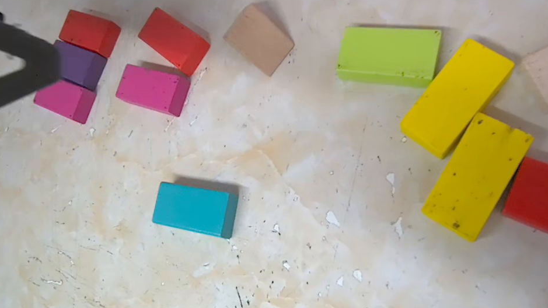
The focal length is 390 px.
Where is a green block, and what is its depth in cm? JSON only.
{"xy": [386, 55], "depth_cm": 24.6}
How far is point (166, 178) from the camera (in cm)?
31.2
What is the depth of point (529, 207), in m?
0.200
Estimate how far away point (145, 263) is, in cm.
30.4
